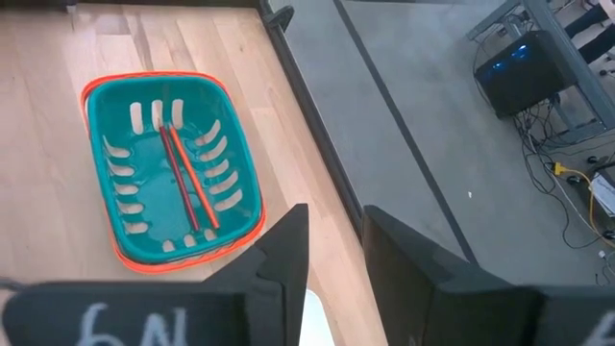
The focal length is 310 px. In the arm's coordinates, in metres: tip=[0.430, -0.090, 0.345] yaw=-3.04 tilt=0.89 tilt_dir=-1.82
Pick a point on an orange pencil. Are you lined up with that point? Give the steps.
Orange pencil: at (171, 129)
Going straight down, the gripper lands at: (204, 296)
Offset right in the picture: about -0.082 m
Offset up in the picture: about 0.224 m
Picture right, in the arm's axes = (cos(yaw), sin(yaw)) = (cos(-3.04), sin(-3.04)) = (-0.995, -0.101)
Picture up, in the arm's axes = (-sin(yaw), cos(yaw)) = (0.101, -0.995)
Move = offset right * picture right + offset up * picture up = -0.082 * (-0.995, -0.101) + 0.224 * (0.101, -0.995) = (0.104, -0.215) m
Goal = tip + move = (0.430, -0.090) + (0.104, -0.215) = (0.534, -0.305) m
Length of the move = sqrt(0.104^2 + (-0.215)^2) = 0.239 m
Lined up (within 0.02 m)? 0.239 >= 0.02, so no
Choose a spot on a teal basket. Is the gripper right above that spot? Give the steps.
Teal basket: at (184, 101)
Going straight down, the gripper lands at: (204, 296)
Offset right in the picture: about -0.070 m
Offset up in the picture: about 0.247 m
Picture right, in the arm's axes = (cos(yaw), sin(yaw)) = (cos(-3.04), sin(-3.04)) = (-0.995, -0.101)
Picture up, in the arm's axes = (-sin(yaw), cos(yaw)) = (0.101, -0.995)
Move = offset right * picture right + offset up * picture up = -0.070 * (-0.995, -0.101) + 0.247 * (0.101, -0.995) = (0.095, -0.239) m
Goal = tip + move = (0.430, -0.090) + (0.095, -0.239) = (0.525, -0.329) m
Length of the move = sqrt(0.095^2 + (-0.239)^2) = 0.257 m
Lined up (within 0.02 m)? 0.257 >= 0.02, so no
